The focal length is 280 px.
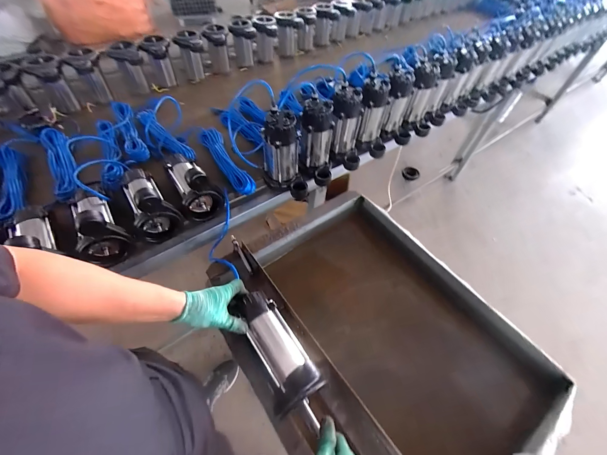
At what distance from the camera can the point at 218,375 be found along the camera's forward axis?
1268mm

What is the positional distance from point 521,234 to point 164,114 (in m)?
2.471

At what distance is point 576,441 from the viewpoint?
1359 mm

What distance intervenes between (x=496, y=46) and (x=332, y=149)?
0.975 m

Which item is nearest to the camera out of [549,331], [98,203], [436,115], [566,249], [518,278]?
[98,203]

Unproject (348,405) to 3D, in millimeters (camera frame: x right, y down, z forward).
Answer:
(90, 358, 553)

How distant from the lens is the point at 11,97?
3.332ft

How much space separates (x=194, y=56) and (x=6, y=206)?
0.962m

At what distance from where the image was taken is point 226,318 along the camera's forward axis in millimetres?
533

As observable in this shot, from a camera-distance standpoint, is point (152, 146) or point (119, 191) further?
point (152, 146)

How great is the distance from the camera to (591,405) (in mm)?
1396

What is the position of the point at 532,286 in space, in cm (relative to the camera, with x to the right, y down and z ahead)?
(152.5, 39.4, 183.7)

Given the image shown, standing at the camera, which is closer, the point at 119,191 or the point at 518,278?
the point at 119,191

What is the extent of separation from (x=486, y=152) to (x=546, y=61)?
776mm

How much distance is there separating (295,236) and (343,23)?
1528 millimetres

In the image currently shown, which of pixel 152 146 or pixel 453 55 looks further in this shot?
pixel 453 55

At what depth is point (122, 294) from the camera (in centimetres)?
44.2

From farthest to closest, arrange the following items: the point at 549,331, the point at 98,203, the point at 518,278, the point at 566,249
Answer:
the point at 566,249 → the point at 518,278 → the point at 549,331 → the point at 98,203

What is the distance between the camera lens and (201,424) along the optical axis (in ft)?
1.378

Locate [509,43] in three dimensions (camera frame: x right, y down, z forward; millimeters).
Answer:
(931, -832, 1243)

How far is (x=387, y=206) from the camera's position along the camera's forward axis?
1.824 metres

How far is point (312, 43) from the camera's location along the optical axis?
5.513 ft

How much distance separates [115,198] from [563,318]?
2425mm
